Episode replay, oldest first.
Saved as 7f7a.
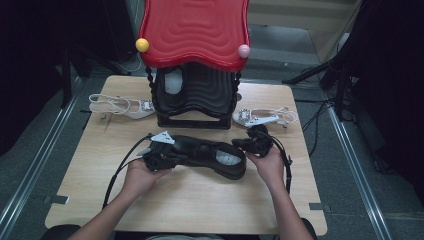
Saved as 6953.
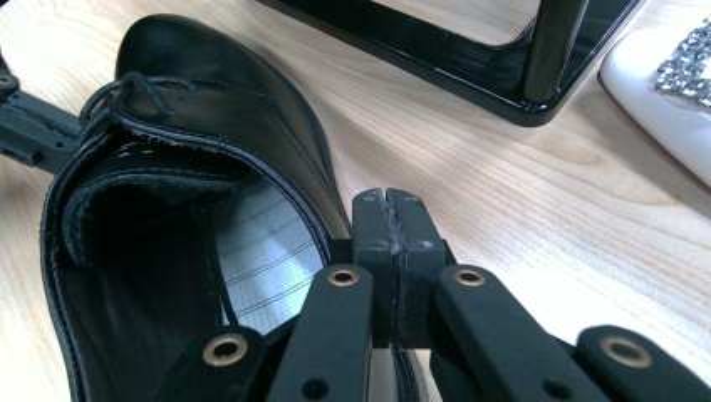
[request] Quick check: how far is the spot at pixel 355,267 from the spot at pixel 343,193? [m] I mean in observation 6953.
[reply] 0.121
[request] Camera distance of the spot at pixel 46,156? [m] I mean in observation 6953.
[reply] 0.165
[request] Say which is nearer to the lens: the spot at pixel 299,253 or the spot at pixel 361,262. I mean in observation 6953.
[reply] spot at pixel 361,262
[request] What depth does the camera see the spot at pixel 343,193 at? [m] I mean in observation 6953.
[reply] 0.194
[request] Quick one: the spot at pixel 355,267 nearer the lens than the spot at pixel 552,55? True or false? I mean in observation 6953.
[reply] true
